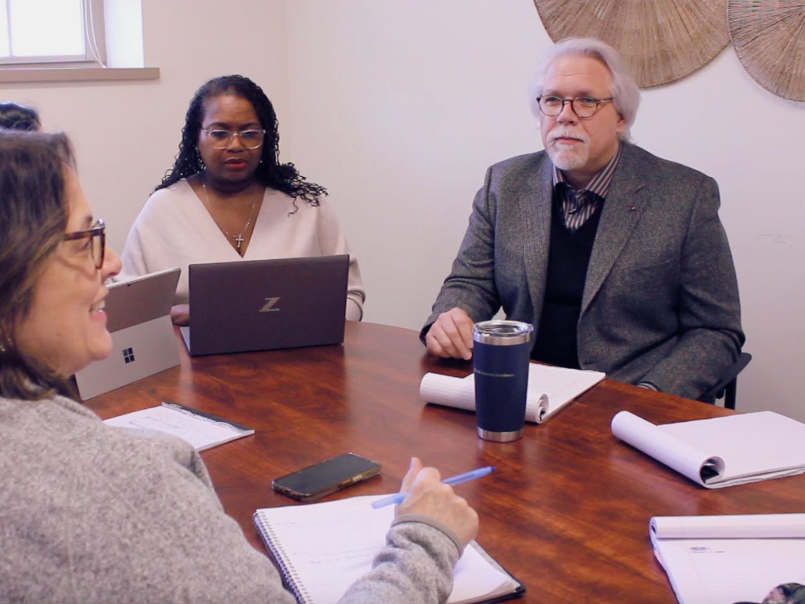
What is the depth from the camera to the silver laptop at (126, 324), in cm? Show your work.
Opposite edges: (179, 269), (81, 399)
Real size across the line of sight ~ 32.2 cm
Apparent size = sqrt((179 - 81)**2 + (399 - 269)**2) = 163 px
Focal length ~ 940 px
Depth = focal length * real size / apparent size = 940 * 32.2 / 163 = 185.7 cm
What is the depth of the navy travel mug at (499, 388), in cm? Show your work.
Opposite edges: (503, 320), (498, 442)
Real size across the line of sight ~ 19.4 cm
Apparent size = sqrt((503 - 498)**2 + (442 - 320)**2) = 122 px
Depth = focal length * real size / apparent size = 940 * 19.4 / 122 = 149.5 cm
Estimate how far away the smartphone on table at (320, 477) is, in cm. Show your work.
Opposite edges: (281, 494), (374, 460)
Real size across the line of sight ~ 14.3 cm
Apparent size = sqrt((374 - 281)**2 + (494 - 460)**2) = 99 px
Depth = focal length * real size / apparent size = 940 * 14.3 / 99 = 135.8 cm
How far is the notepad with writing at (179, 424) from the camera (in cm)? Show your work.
Opposite edges: (105, 420), (253, 432)
Real size across the line of sight ~ 25.3 cm
Apparent size = sqrt((253 - 105)**2 + (432 - 420)**2) = 148 px
Depth = focal length * real size / apparent size = 940 * 25.3 / 148 = 160.7 cm
